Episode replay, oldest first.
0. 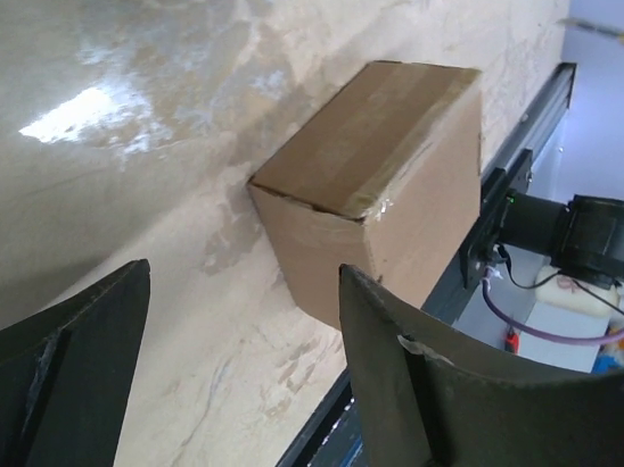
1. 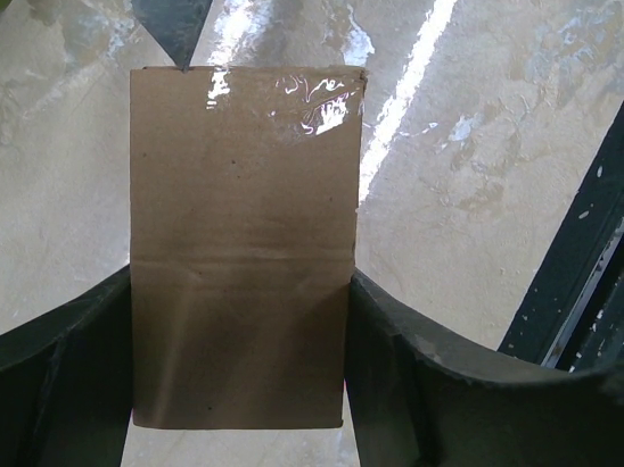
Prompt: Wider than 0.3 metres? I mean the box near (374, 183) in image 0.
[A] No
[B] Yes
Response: [A] No

